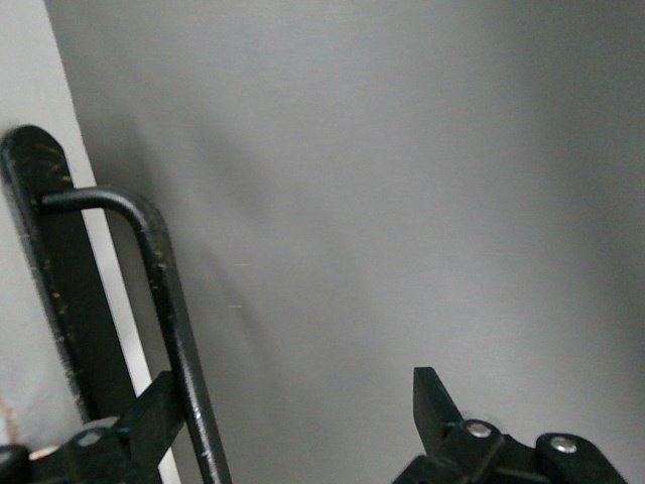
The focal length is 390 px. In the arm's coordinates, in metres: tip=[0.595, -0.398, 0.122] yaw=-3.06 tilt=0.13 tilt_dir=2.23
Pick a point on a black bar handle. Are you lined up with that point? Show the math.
Black bar handle: at (166, 292)
Where the gripper would land: (299, 295)
Error right in the image ~ -0.047 m
Error up in the image ~ 0.051 m
Image right, in the arm's axes = (cos(yaw), sin(yaw)) = (cos(-3.06), sin(-3.06)) = (-0.997, -0.082)
Image up, in the arm's axes = (-sin(yaw), cos(yaw)) = (0.082, -0.997)
Move = error right * image right + error up * image up = -0.047 * (-0.997, -0.082) + 0.051 * (0.082, -0.997) = (0.051, -0.047) m
Goal = tip + move = (0.595, -0.398) + (0.051, -0.047) = (0.646, -0.445) m
Length of the move = sqrt(0.051**2 + (-0.047)**2) = 0.069 m
Lined up (within 0.02 m)? 0.069 >= 0.02, so no
